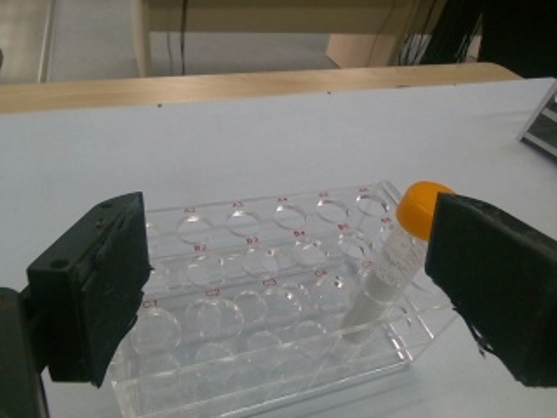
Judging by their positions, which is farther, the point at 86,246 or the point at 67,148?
the point at 67,148

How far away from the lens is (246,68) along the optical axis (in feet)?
6.614

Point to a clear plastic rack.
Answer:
(228,295)

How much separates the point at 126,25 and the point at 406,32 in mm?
1642

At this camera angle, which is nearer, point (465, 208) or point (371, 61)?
point (465, 208)

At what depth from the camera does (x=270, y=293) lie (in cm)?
15.5

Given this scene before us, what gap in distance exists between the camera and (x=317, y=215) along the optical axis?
196 millimetres

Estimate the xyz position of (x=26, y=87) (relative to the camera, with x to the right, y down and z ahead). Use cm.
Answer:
(-28.0, -13.5, 39.8)

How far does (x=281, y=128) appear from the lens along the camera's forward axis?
1.256 feet

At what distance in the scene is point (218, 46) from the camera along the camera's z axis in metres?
2.177

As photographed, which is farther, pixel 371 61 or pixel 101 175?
pixel 371 61

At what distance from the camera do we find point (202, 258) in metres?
0.162

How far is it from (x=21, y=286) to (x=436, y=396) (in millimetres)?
242

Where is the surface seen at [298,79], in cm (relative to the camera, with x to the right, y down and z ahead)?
(2.6, -17.7, 51.8)

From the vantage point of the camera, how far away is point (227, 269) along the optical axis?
0.161m

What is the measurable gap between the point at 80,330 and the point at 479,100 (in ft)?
1.812

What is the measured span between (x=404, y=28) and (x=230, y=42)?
1.014 m

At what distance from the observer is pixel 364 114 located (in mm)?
430
